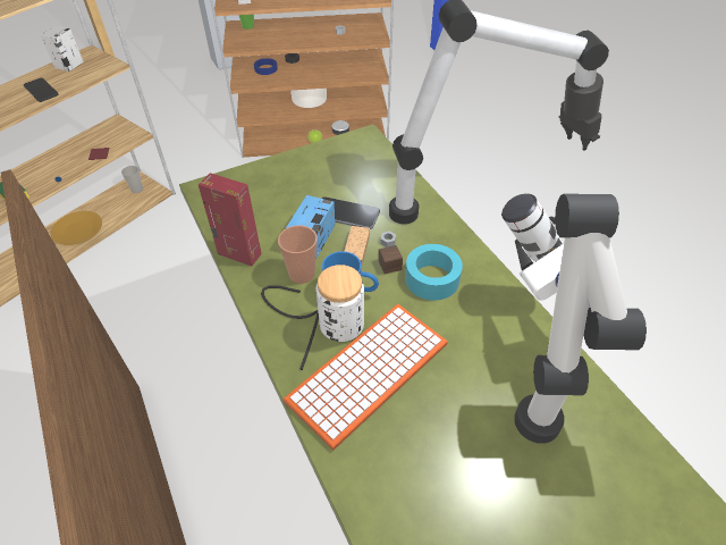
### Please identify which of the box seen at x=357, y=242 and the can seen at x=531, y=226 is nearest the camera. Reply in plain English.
Going with the can.

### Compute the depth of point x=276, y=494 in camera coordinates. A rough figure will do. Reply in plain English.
Estimated at 165 centimetres.

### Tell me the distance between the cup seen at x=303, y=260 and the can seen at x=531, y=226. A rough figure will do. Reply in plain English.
I'd say 44 centimetres.

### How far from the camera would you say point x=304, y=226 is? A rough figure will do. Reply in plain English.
116 centimetres or so.

